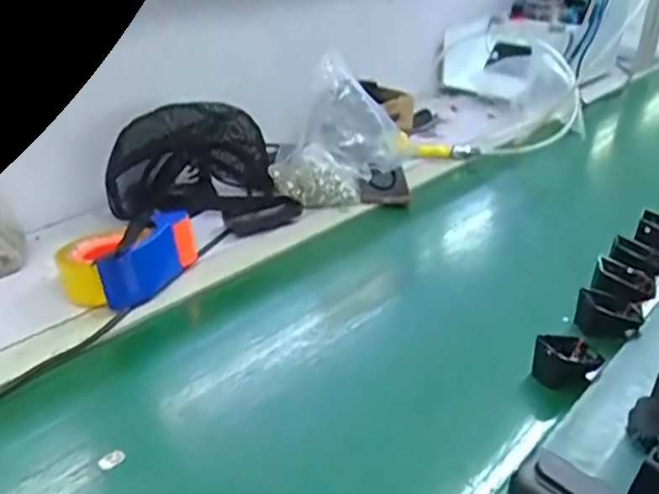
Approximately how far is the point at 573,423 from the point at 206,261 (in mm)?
452

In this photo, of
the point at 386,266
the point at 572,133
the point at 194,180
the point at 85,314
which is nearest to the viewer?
the point at 85,314

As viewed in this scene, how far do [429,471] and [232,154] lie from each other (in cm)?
67.8

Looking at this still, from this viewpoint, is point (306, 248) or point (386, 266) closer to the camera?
point (306, 248)

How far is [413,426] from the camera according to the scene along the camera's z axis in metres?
1.230

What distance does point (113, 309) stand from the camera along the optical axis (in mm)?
726

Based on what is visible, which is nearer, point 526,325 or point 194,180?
point 194,180

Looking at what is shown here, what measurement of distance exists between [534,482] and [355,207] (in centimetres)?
57.1

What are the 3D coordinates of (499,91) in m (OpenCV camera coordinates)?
(0.370, -0.339, 1.455)

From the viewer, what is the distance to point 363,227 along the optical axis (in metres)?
1.091

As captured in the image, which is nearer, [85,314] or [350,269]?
[85,314]

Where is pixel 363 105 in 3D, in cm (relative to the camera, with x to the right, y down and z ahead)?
(4.8, -19.9, 94.2)

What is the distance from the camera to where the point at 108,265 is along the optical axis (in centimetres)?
71.5

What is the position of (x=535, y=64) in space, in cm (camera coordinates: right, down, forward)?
(41.2, -36.7, 134.3)

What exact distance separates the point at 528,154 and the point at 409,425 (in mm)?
608

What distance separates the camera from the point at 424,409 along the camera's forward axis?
123.6 cm

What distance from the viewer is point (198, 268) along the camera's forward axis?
812mm

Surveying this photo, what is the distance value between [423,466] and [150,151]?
2.445 feet

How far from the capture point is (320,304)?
114.7 centimetres

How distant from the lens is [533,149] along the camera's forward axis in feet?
4.507

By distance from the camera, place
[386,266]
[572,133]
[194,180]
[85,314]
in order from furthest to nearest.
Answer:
[572,133], [386,266], [194,180], [85,314]

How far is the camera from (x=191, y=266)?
31.60 inches

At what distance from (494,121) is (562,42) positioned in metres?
0.318
